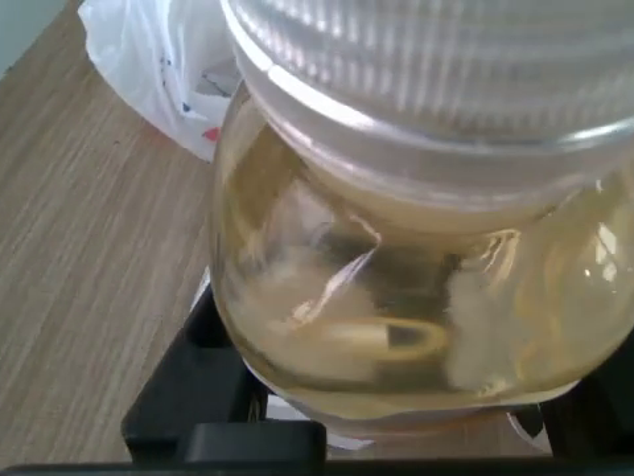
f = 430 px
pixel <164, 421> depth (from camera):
7.3 cm
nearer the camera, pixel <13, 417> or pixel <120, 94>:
pixel <13, 417>
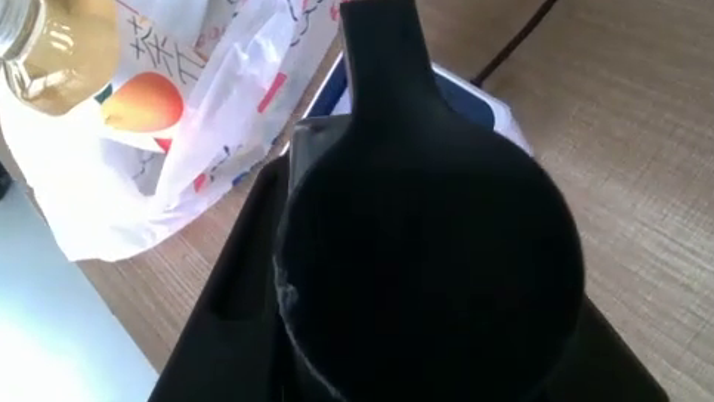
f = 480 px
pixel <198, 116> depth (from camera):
26.2 cm
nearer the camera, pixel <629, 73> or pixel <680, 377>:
pixel <680, 377>
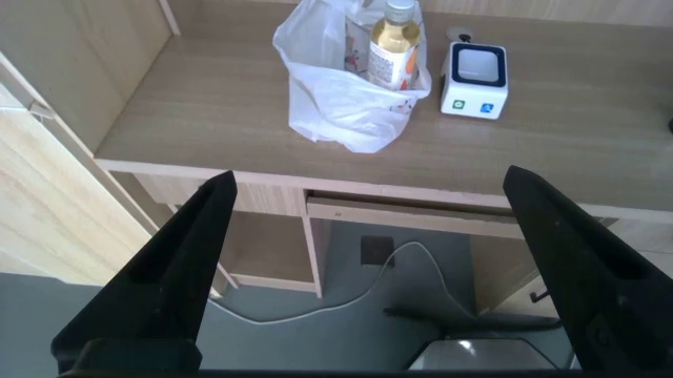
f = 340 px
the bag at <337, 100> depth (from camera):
48.0 cm
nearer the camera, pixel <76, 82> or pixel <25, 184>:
pixel <76, 82>
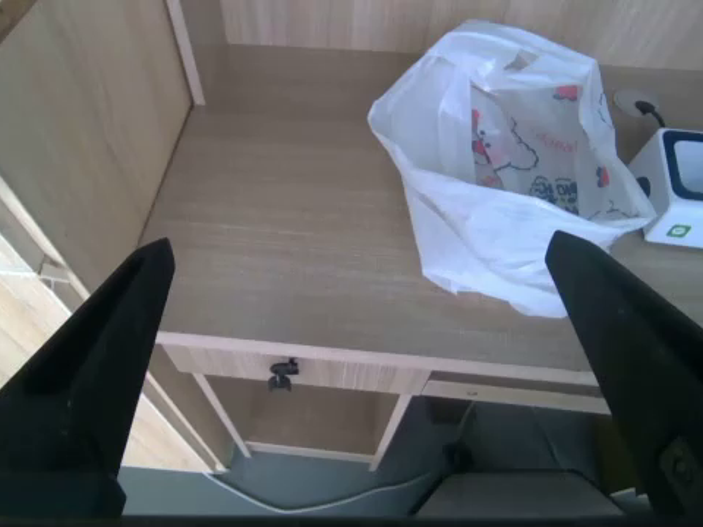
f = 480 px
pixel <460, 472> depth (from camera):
105.4 cm
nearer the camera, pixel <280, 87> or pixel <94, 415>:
pixel <94, 415>
